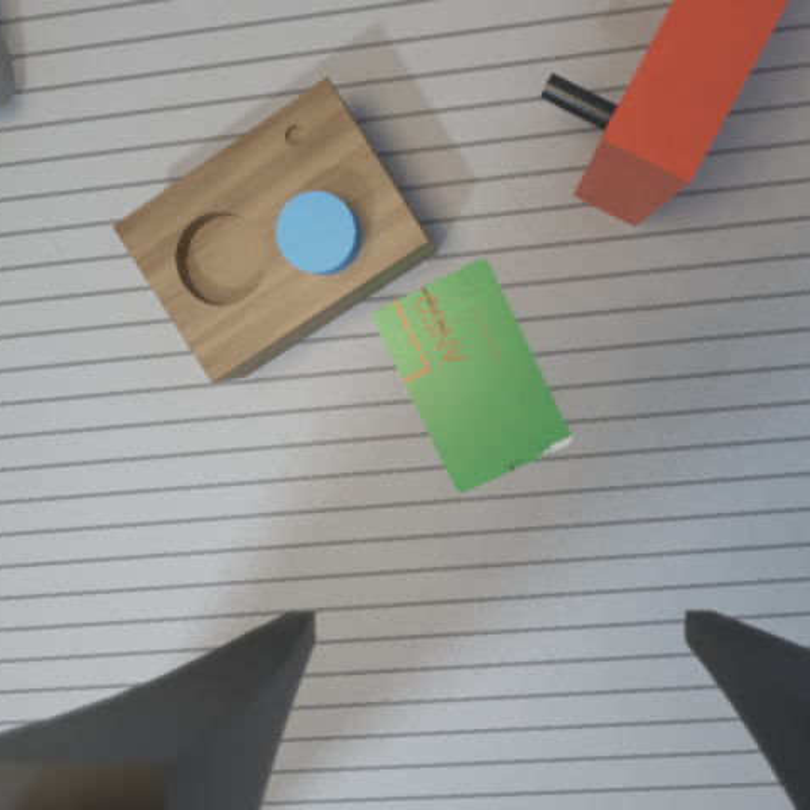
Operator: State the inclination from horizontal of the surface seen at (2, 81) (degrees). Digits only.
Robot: 90
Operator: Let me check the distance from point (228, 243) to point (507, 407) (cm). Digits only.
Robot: 13.0
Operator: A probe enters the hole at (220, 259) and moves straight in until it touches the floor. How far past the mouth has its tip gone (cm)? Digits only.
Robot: 1.1
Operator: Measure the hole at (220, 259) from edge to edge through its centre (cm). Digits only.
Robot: 3.5
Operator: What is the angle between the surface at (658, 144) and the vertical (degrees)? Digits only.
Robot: 90
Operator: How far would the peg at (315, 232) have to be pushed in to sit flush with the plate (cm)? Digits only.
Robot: 1.4
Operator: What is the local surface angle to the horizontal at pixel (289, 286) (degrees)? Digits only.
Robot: 0
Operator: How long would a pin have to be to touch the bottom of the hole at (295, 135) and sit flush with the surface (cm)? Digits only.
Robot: 0.3
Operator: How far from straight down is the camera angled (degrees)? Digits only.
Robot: 9
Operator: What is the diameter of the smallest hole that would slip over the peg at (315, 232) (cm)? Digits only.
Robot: 2.8
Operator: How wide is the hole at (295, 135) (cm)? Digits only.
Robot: 0.8
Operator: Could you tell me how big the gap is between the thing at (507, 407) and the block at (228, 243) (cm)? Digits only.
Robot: 0.7
